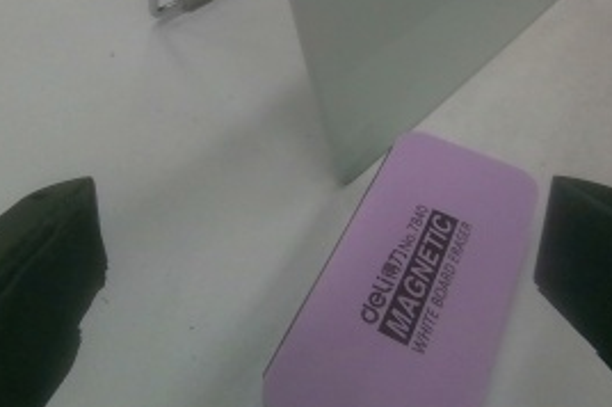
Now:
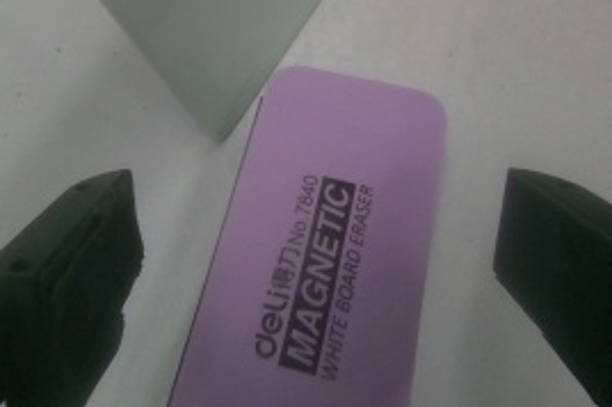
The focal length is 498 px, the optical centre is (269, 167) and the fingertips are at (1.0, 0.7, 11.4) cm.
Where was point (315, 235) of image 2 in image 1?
[421, 247]
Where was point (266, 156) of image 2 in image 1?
[388, 185]
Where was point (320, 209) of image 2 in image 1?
[427, 230]
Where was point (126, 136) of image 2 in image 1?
[270, 166]
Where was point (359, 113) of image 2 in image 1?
[467, 172]
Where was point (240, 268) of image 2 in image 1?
[357, 257]
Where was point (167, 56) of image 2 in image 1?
[330, 100]
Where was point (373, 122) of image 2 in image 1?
[478, 181]
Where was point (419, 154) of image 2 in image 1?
[513, 211]
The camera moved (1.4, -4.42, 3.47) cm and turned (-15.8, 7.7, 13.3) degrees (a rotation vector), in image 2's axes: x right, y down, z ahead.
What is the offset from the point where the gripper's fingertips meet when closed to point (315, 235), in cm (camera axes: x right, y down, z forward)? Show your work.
In image 1: (421, 247)
Lens distortion: small
Corrected for the turn = (421, 247) rotated by (15.8, -7.7, -13.3) degrees = (349, 81)
Parallax in y = 81 − 235 = -154 px
Pixels from centre = 81 − 167 = -86 px
Depth = (focal length × move down − pixels from centre × move ahead) / parallax = (498 × (-4.42) − (-86) × 3.47) / (-154) = (-2201.16 − (-298.42)) / (-154) = -1902.74 / (-154) = 12.4 cm
Right of the camera = (x − centre x) × depth / focal length = (315 − 269) × 12.4 / 498 = 1.1 cm
Down from the camera = (y − centre y) × depth / focal length = (235 − 167) × 12.4 / 498 = 1.7 cm
Offset = (right, down, depth) − fingertips = (1.1, 1.7, 12.4) − (1.0, 0.7, 11.4) = (0.1, 1.0, 1.0) cm
Would closing now pinch that exact spot? maybe
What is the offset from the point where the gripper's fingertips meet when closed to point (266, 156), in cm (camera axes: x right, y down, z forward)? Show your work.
In image 1: (388, 185)
Lens distortion: small
Corrected for the turn = (388, 185) rotated by (15.8, -7.7, -13.3) degrees = (307, 27)
Parallax in y = 27 − 156 = -129 px
Pixels from centre = 27 − 167 = -140 px
Depth = (focal length × move down − pixels from centre × move ahead) / parallax = (498 × (-4.42) − (-140) × 3.47) / (-129) = (-2201.16 − (-485.8)) / (-129) = -1715.36 / (-129) = 13.3 cm
Right of the camera = (x − centre x) × depth / focal length = (266 − 269) × 13.3 / 498 = -0.1 cm
Down from the camera = (y − centre y) × depth / focal length = (156 − 167) × 13.3 / 498 = -0.3 cm
Offset = (right, down, depth) − fingertips = (-0.1, -0.3, 13.3) − (1.0, 0.7, 11.4) = (-1.1, -1.0, 1.9) cm
Would closing now pinch that exact spot? no
